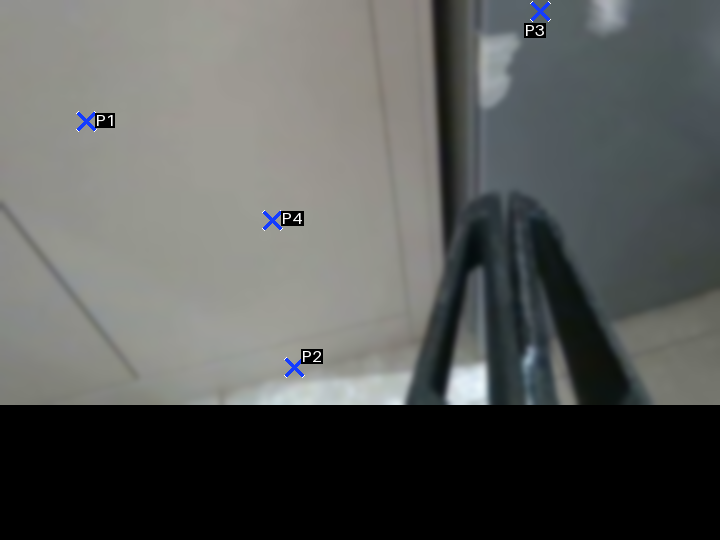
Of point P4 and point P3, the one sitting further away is point P4.
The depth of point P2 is 1.17 meters.
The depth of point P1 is 0.73 meters.
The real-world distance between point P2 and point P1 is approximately 0.61 meters.
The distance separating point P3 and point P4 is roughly 0.45 meters.
